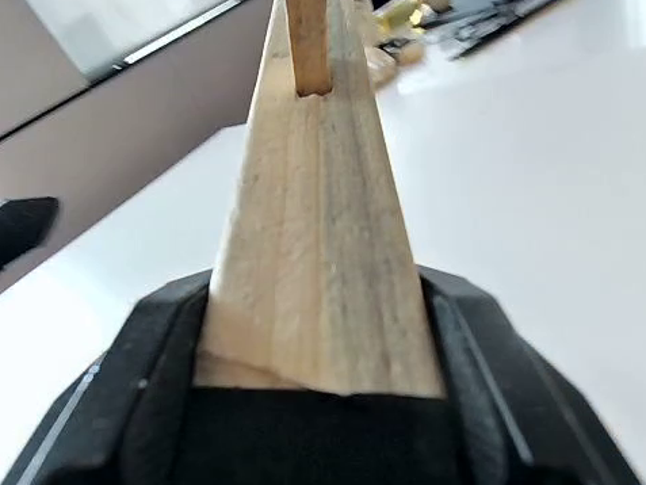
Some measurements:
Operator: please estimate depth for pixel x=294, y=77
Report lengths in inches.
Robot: 5.0
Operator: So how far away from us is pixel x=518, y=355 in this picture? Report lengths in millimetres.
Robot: 59
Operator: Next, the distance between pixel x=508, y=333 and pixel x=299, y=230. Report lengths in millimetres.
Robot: 45
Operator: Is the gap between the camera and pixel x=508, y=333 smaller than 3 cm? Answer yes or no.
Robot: No
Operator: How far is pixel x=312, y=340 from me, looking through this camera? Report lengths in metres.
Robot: 0.072
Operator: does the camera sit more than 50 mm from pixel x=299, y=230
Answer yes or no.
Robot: Yes
